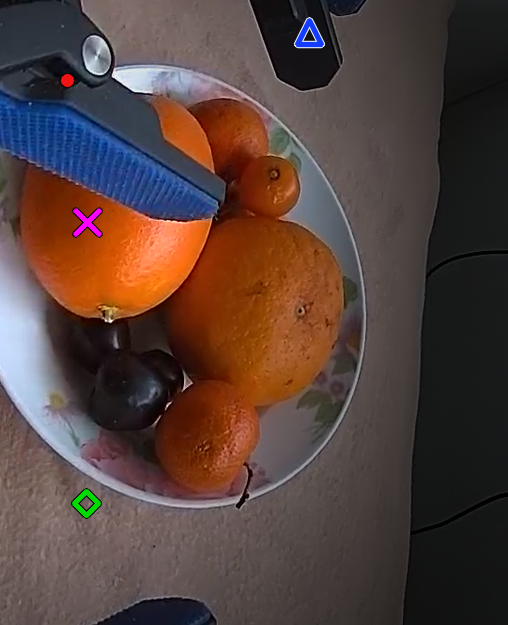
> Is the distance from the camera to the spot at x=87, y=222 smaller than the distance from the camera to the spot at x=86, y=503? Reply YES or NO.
YES
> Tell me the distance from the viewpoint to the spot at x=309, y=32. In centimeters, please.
~14.4 centimeters
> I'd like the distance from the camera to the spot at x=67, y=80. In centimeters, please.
~8.1 centimeters
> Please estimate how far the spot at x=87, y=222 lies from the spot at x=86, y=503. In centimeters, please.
~10.3 centimeters
